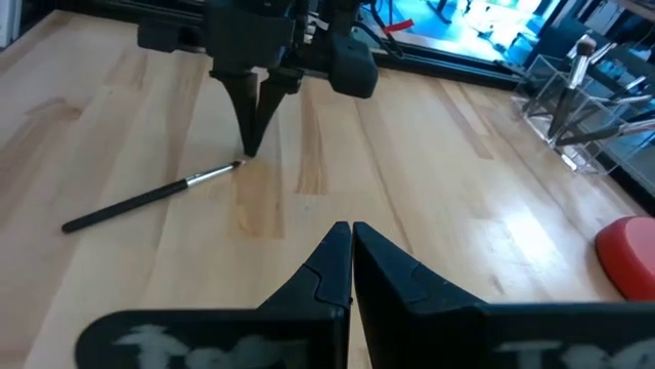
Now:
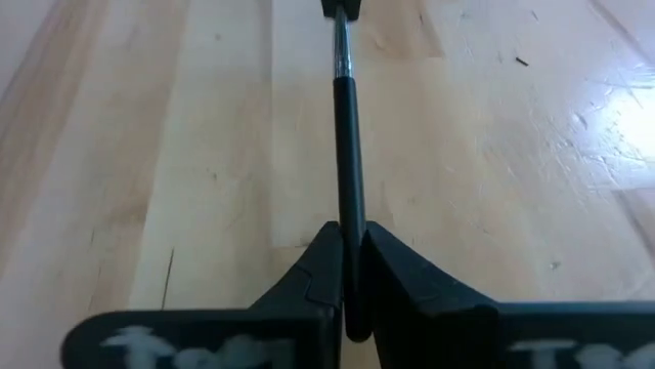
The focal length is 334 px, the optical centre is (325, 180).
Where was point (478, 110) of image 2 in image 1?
hidden
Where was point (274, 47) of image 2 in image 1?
[170, 218]
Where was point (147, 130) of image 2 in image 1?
[53, 279]
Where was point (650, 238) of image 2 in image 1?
out of view
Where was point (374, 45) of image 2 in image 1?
[241, 225]
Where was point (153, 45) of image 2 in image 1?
[76, 205]
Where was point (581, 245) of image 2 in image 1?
out of view
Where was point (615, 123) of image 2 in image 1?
hidden
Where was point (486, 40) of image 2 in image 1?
[317, 229]
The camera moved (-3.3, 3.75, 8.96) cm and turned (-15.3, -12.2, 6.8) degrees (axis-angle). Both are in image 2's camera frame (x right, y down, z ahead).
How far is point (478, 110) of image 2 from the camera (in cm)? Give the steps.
Same point in image 1: hidden, so can't triangulate
Estimated depth ≈ 14.6 cm
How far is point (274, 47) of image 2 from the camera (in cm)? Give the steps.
Same point in image 1: (170, 218)
Lens distortion: small
With the camera's turn undone = (170, 218) rotated by (15.3, 12.2, -6.8) degrees = (250, 141)
Parallax in y = 141 - 47 = 94 px
Pixels from centre = 141 - 180 = -39 px
Depth = (focal length · move down - pixels from centre · move ahead) / parallax = (334 · 3.75 - (-39) · 8.96) / 94 = (1252.5 - (-349.44)) / 94 = 1601.94 / 94 = 17.0 cm
